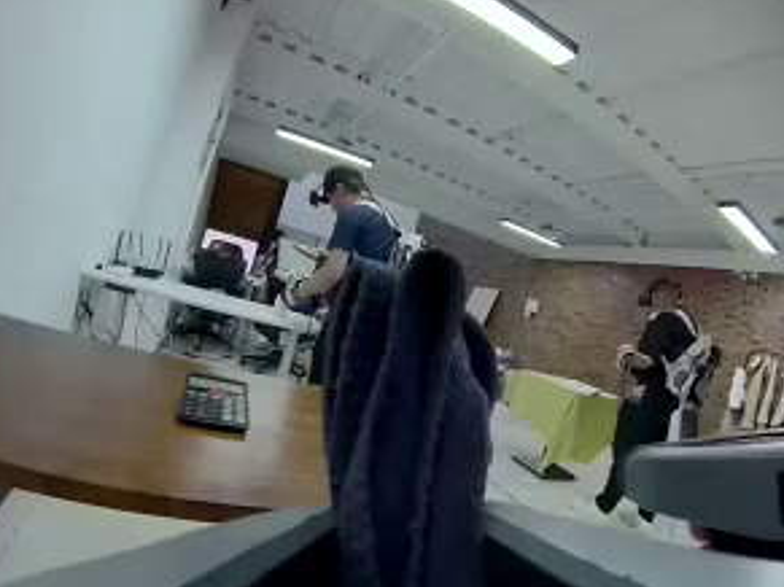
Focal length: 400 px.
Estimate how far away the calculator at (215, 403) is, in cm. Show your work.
Physical span ~ 11.5 cm
Endpoints: (180, 398), (250, 408)
Span in the image = sqrt((250 - 180)**2 + (408 - 398)**2) = 71 px
Depth = focal length * physical span / span in the image = 400 * 11.5 / 71 = 64.8 cm
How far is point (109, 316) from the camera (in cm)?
160.4
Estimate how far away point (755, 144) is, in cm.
222.2
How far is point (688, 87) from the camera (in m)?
2.032
